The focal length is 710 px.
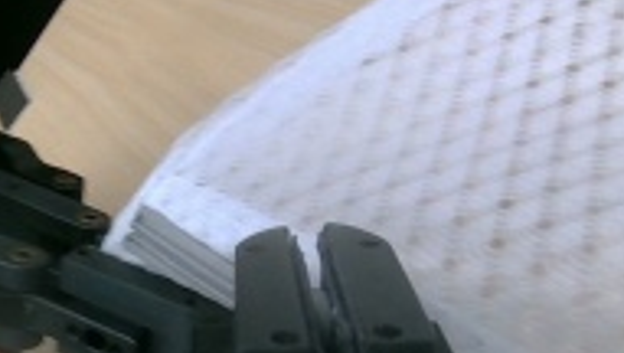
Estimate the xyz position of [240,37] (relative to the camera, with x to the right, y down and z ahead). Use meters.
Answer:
(-0.027, -0.051, 0.266)

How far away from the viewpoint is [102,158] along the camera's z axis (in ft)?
0.97

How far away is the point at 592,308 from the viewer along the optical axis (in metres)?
0.12

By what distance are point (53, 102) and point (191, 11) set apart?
10.6 centimetres

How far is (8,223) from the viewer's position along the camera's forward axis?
0.422ft

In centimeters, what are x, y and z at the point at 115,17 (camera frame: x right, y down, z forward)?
(-9.7, -7.8, 35.1)

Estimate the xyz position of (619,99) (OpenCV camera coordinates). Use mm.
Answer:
(61, -15, 151)

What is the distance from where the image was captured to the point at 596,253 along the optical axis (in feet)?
0.42

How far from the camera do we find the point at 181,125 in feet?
0.87

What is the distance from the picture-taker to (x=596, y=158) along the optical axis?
14.7 centimetres

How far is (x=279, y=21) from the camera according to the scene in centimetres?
25.4

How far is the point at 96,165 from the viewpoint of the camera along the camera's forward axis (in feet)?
0.97

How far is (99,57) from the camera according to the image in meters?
0.35
